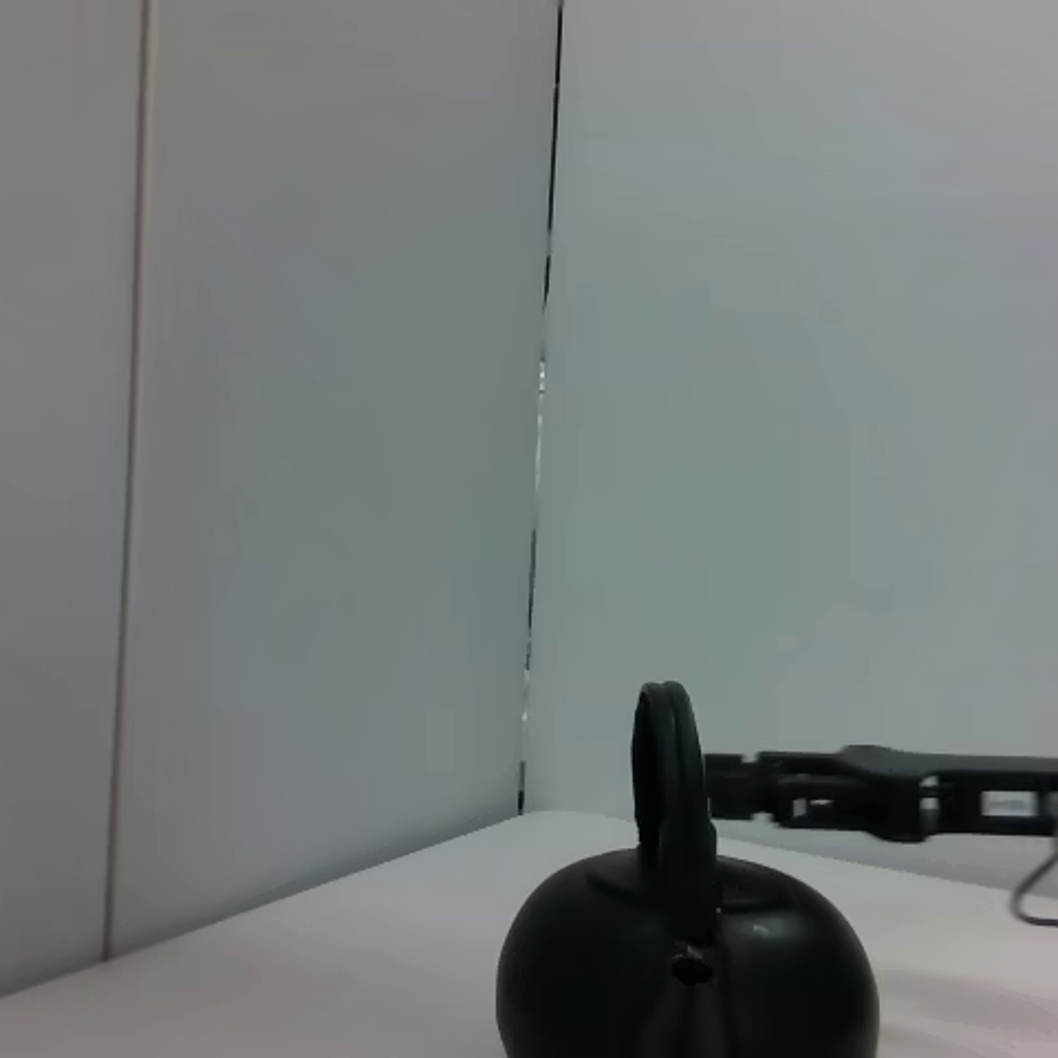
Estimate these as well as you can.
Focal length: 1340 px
the handle near (668,772) longest dimension: 3 in.
